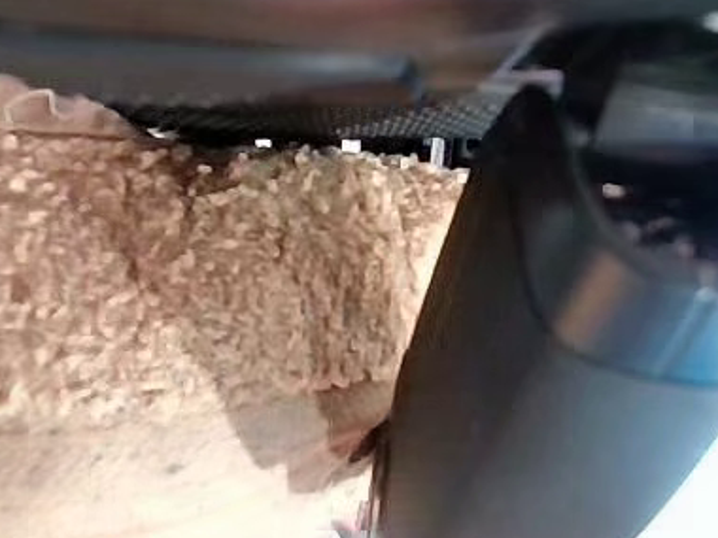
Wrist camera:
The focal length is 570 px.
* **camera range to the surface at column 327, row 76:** 6.3 centimetres
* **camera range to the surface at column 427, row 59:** 6.2 centimetres
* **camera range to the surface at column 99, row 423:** 8.1 centimetres
